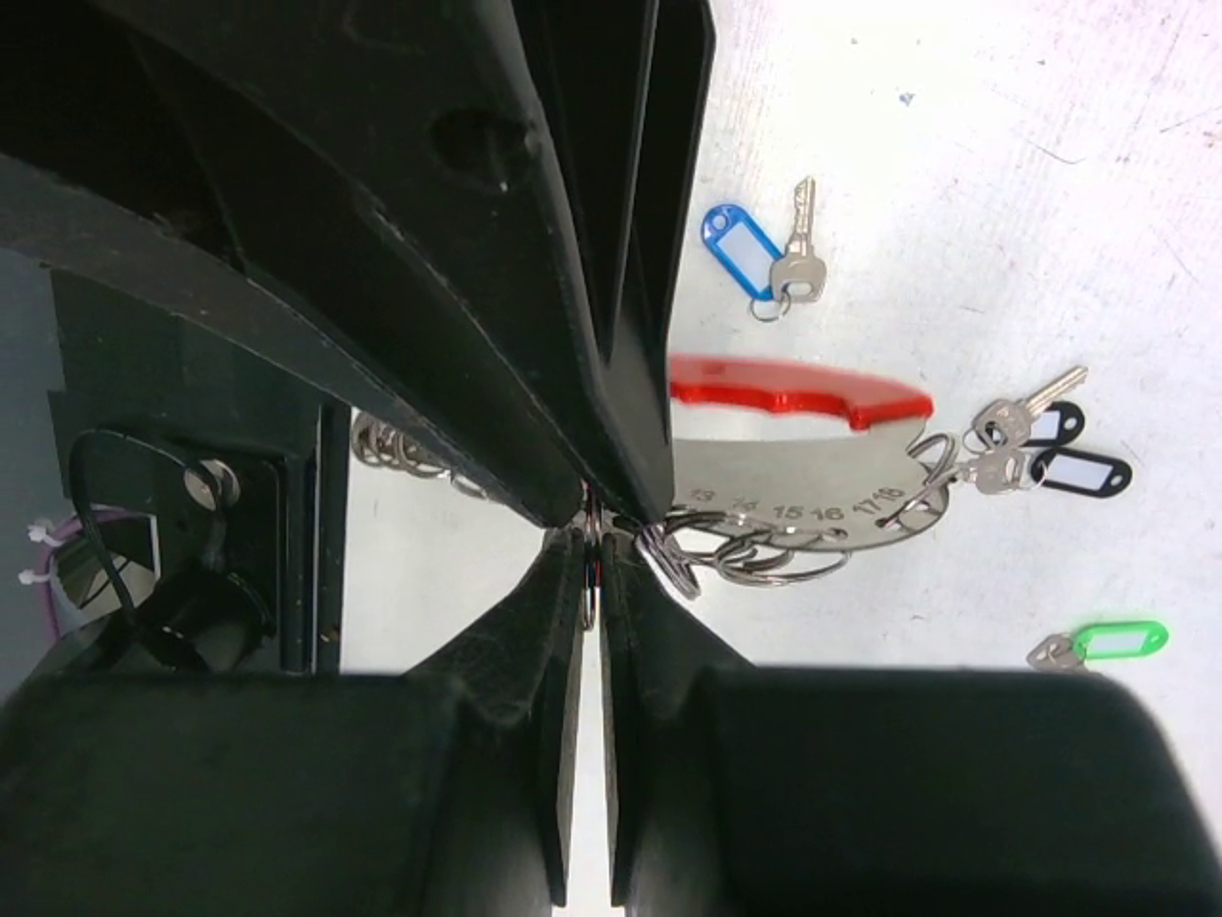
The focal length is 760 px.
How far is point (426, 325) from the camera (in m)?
0.100
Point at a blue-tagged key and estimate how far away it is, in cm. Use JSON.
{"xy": [736, 239], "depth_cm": 32.9}
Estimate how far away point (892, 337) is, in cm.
34.3
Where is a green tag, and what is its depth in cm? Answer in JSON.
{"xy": [1131, 639], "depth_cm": 39.3}
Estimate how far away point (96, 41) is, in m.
0.062
